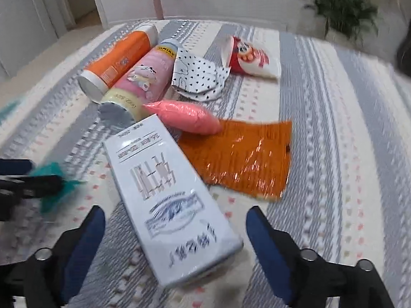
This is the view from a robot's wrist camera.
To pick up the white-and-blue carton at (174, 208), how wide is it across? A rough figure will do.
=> Approx. 5 centimetres.
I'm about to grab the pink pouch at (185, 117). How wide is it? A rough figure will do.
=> Approx. 3 centimetres.
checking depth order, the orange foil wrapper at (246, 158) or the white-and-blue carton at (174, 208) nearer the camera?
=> The white-and-blue carton.
